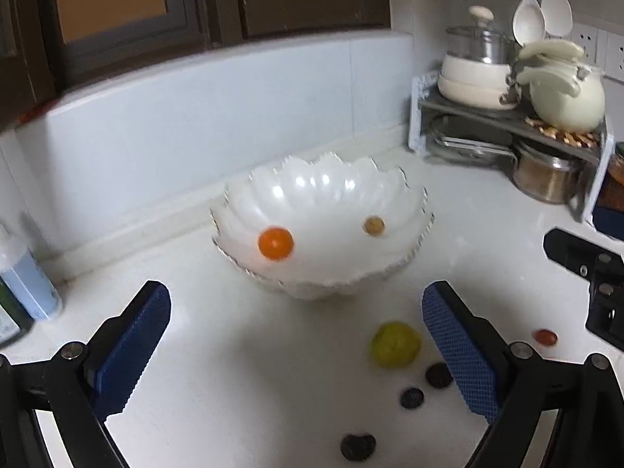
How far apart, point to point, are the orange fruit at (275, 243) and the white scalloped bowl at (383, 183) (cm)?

18.6 centimeters.

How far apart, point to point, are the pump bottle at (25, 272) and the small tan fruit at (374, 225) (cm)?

46.3 centimeters.

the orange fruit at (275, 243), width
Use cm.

4.6 centimeters.

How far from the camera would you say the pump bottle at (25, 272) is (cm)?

28.4 centimeters.

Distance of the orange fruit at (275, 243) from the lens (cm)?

39.4 centimeters.

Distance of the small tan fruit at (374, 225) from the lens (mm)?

421 millimeters.

